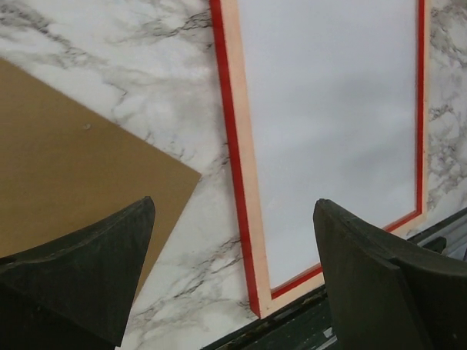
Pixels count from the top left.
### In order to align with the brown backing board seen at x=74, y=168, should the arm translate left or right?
Left

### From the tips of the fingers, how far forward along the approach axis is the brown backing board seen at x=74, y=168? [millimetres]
56 millimetres

